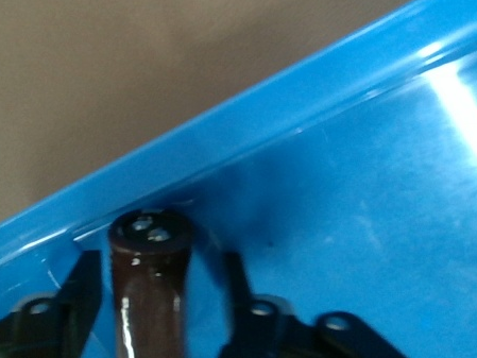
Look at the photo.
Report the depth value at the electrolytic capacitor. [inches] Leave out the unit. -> 5
